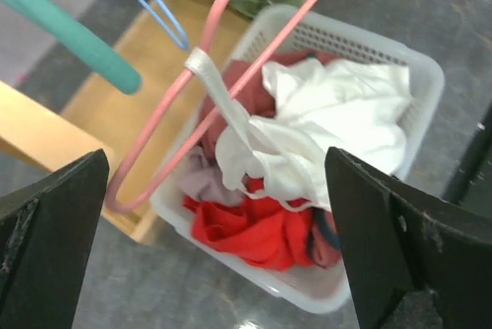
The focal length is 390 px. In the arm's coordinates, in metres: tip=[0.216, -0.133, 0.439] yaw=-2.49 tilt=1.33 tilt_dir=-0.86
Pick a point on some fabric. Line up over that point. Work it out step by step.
Fabric: pixel (268, 235)
Spot straight below the gripper: (276, 246)
Error right in the picture: about -0.008 m
Error up in the picture: about 0.011 m
Picture right, in the arm's axes = (cos(yaw), sin(yaw)) = (cos(-2.49), sin(-2.49)) = (-0.795, -0.606)
Picture up, in the arm's axes = (-sin(yaw), cos(yaw)) = (0.606, -0.795)
Move = error right * picture right + error up * picture up = -0.008 * (-0.795, -0.606) + 0.011 * (0.606, -0.795) = (0.013, -0.004) m
Goal = tip + move = (0.216, -0.133) + (0.013, -0.004) = (0.229, -0.137) m
Distance to move = sqrt(0.013^2 + (-0.004)^2) = 0.014 m
Lined up to begin with (within 0.02 m)? 0.014 < 0.02, so yes
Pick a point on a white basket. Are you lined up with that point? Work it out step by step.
White basket: pixel (318, 291)
Spot straight below the gripper: (276, 246)
Error right in the picture: about 0.042 m
Error up in the picture: about -0.046 m
Picture right, in the arm's axes = (cos(yaw), sin(yaw)) = (cos(-2.49), sin(-2.49)) = (-0.795, -0.606)
Picture up, in the arm's axes = (-sin(yaw), cos(yaw)) = (0.606, -0.795)
Move = error right * picture right + error up * picture up = 0.042 * (-0.795, -0.606) + (-0.046) * (0.606, -0.795) = (-0.061, 0.011) m
Goal = tip + move = (0.216, -0.133) + (-0.061, 0.011) = (0.155, -0.122) m
Distance to move = sqrt((-0.061)^2 + 0.011^2) = 0.062 m
Lined up (within 0.02 m)? 0.062 >= 0.02, so no
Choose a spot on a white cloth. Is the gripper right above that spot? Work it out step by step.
White cloth: pixel (347, 105)
Spot straight below the gripper: (276, 246)
Error right in the picture: about 0.094 m
Error up in the picture: about 0.152 m
Picture right, in the arm's axes = (cos(yaw), sin(yaw)) = (cos(-2.49), sin(-2.49)) = (-0.795, -0.606)
Picture up, in the arm's axes = (-sin(yaw), cos(yaw)) = (0.606, -0.795)
Move = error right * picture right + error up * picture up = 0.094 * (-0.795, -0.606) + 0.152 * (0.606, -0.795) = (0.017, -0.178) m
Goal = tip + move = (0.216, -0.133) + (0.017, -0.178) = (0.233, -0.311) m
Distance to move = sqrt(0.017^2 + (-0.178)^2) = 0.179 m
Lined up (within 0.02 m)? 0.179 >= 0.02, so no
